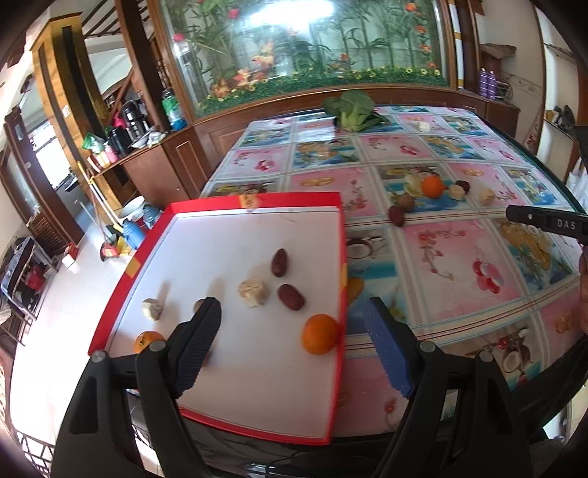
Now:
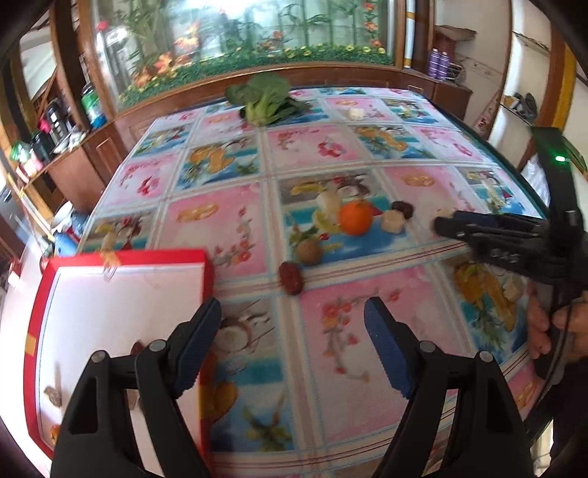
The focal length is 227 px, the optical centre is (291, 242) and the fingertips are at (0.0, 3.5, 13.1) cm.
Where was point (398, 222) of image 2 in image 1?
[460, 193]
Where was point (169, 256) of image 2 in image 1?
[309, 198]
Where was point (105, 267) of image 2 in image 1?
[243, 206]
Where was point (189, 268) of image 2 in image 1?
[324, 208]
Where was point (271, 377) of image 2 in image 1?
[388, 274]
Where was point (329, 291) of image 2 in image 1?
[420, 226]
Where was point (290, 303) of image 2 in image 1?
[397, 231]
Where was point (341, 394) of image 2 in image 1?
[436, 286]
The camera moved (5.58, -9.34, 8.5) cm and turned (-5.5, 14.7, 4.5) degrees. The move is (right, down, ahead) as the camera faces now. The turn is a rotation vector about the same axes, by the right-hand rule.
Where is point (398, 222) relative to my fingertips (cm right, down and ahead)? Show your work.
In image 1: (460, 193)
Lens distortion: too large to triangulate
Depth by eye ≈ 20.6 cm
Right of the camera ≈ 10.6 cm
Down from the camera ≈ -1.9 cm
From the fingertips = (right, down, depth) − fingertips = (10.6, -1.9, 20.6) − (0.0, 3.5, 13.1) = (10.6, -5.4, 7.5) cm
Would the fingertips close on that exact spot? no
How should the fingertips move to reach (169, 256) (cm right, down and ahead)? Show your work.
In image 1: (309, 198)
Lens distortion: significant, but it mostly cancels in the depth
With the camera's turn undone = (309, 198) rotated by (5.5, -14.7, -4.5) degrees = (245, 175)
Parallax in y = 175 − 256 = -81 px
Pixels from centre = 175 − 242 = -67 px
Depth = (focal length × move down − pixels from centre × move ahead) / parallax = (227 × (-9.34) − (-67) × 8.5) / (-81) = (-2120.18 − (-569.5)) / (-81) = -1550.68 / (-81) = 19.1 cm
Right of the camera ≈ -11.5 cm
Down from the camera ≈ 1.3 cm
From the fingertips = (right, down, depth) − fingertips = (-11.5, 1.3, 19.1) − (0.0, 3.5, 13.1) = (-11.5, -2.2, 6.0) cm
Would the fingertips close on that exact spot? no
